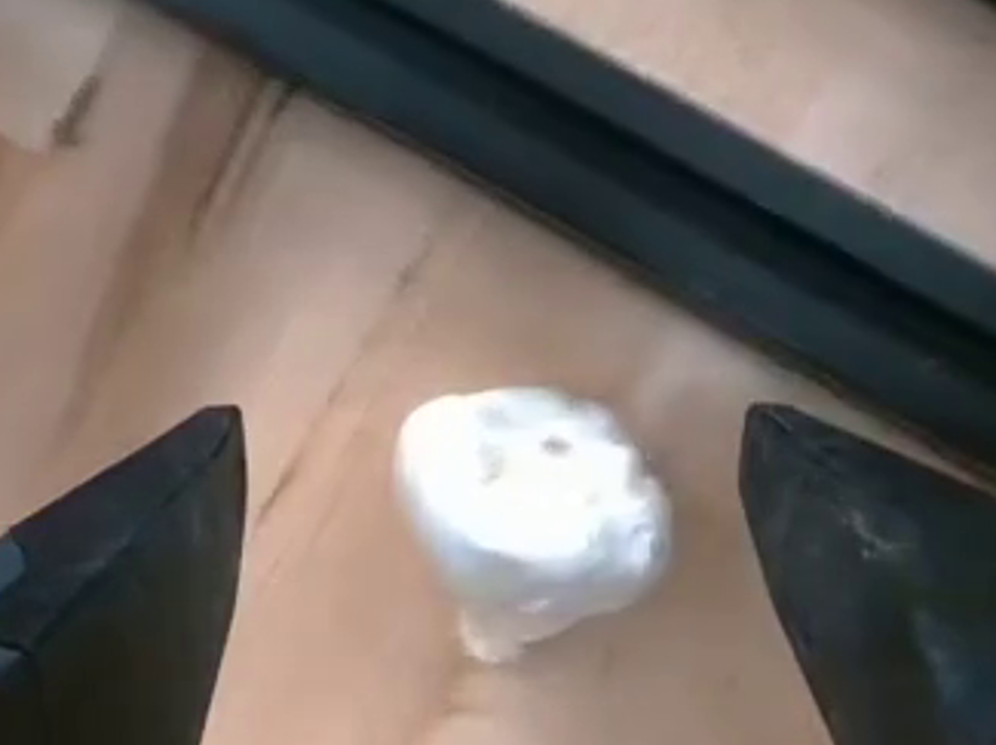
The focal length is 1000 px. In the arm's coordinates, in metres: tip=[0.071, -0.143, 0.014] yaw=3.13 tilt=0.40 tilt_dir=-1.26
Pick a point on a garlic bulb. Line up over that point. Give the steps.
Garlic bulb: at (531, 513)
Spot straight below the gripper: (521, 433)
Error right in the picture ≈ 0.001 m
Error up in the picture ≈ -0.009 m
Picture right, in the arm's axes = (cos(yaw), sin(yaw)) = (cos(3.13), sin(3.13)) = (-1.000, 0.012)
Picture up, in the arm's axes = (-sin(yaw), cos(yaw)) = (-0.012, -1.000)
Move = error right · picture right + error up · picture up = 0.001 · (-1.000, 0.012) + (-0.009) · (-0.012, -1.000) = (-0.001, 0.009) m
Goal = tip + move = (0.071, -0.143) + (-0.001, 0.009) = (0.070, -0.134) m
Length of the move = √((-0.001)² + 0.009²) = 0.009 m
Already lined up (within 0.02 m)? 0.009 < 0.02, so yes
